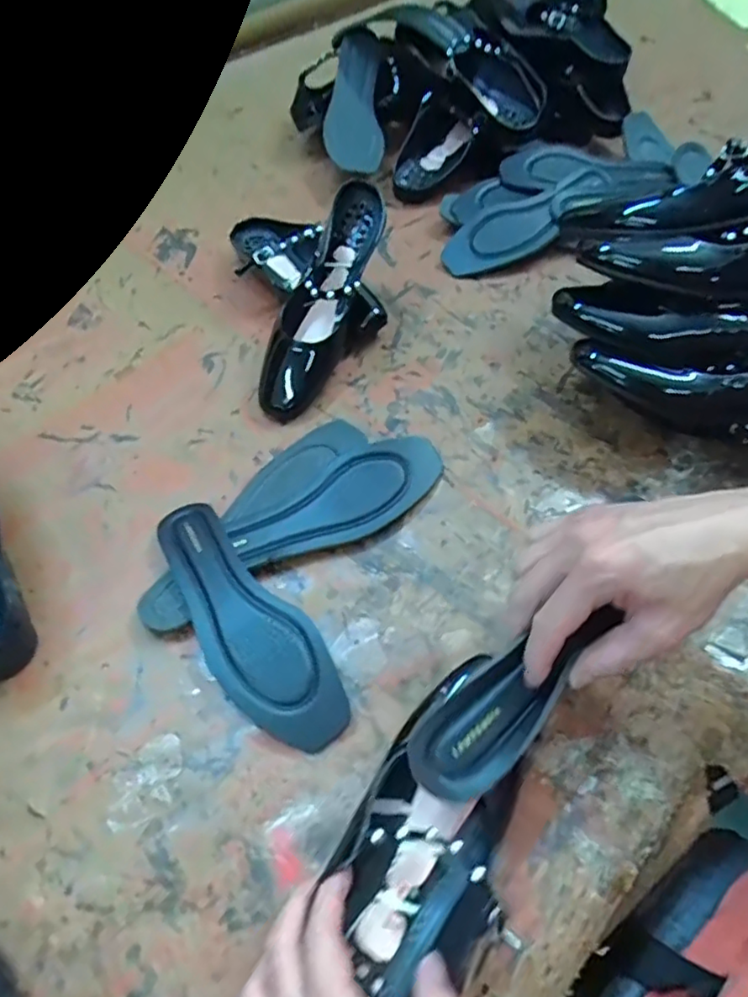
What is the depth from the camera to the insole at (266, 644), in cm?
47.0
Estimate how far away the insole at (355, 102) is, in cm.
81.6
